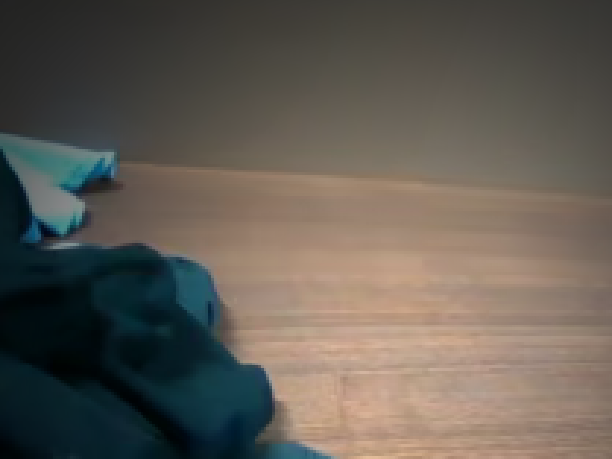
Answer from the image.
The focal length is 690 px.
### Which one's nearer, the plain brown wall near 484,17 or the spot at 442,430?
the spot at 442,430

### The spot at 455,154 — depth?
approximately 63.7 cm

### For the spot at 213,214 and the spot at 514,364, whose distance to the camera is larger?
the spot at 213,214

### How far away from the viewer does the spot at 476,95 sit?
approximately 60.8 cm

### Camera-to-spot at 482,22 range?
approximately 57.3 cm

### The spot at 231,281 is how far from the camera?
approximately 46.4 cm

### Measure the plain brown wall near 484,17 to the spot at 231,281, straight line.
approximately 31.2 cm

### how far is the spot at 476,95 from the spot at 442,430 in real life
approximately 35.3 cm

